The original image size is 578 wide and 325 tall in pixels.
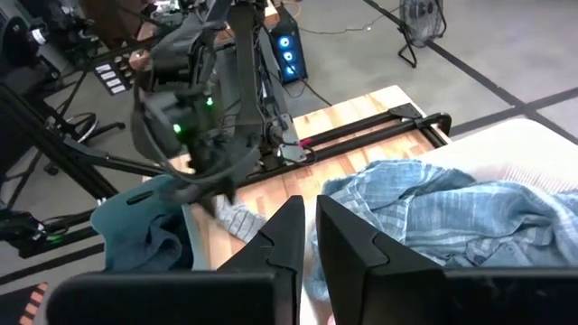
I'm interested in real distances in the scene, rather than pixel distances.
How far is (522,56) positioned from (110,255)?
270.9 centimetres

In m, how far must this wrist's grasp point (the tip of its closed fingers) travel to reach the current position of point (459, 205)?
0.318

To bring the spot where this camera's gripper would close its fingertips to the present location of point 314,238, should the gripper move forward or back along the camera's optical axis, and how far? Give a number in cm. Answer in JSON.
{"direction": "forward", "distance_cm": 27.2}

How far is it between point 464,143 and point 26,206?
276.8 cm

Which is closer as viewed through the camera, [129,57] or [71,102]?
[129,57]

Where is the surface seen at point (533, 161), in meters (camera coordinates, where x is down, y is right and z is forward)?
(0.001, 0.329, 0.389)

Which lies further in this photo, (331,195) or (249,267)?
(331,195)

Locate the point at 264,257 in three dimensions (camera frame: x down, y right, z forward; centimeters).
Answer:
(2.1, -0.5, 6.3)

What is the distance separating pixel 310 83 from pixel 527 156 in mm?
2145

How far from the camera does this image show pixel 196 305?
0.034 metres

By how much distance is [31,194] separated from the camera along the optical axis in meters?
2.211

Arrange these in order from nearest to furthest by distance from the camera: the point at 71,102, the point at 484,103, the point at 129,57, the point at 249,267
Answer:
the point at 249,267 → the point at 129,57 → the point at 484,103 → the point at 71,102

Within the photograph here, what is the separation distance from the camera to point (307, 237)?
0.401 m

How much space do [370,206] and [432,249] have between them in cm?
11.5

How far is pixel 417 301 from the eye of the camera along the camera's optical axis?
44mm

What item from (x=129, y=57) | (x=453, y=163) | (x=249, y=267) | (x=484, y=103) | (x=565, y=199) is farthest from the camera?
(x=484, y=103)

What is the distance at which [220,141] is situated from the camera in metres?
0.428

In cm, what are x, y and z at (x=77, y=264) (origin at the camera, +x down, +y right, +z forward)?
(60.0, -120.7, 167.3)

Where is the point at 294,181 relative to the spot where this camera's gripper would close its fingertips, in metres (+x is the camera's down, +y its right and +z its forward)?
(0.030, 0.007, 0.573)

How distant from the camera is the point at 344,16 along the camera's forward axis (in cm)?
310.3

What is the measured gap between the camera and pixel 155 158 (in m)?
0.374

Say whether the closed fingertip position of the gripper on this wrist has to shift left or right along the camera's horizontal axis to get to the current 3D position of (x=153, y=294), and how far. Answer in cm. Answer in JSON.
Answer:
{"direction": "left", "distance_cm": 2.6}

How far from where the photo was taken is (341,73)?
244.3cm

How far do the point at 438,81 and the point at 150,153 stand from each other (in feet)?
7.277

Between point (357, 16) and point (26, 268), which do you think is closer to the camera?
point (26, 268)

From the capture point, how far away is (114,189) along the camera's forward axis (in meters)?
0.642

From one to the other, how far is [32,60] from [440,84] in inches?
111.91
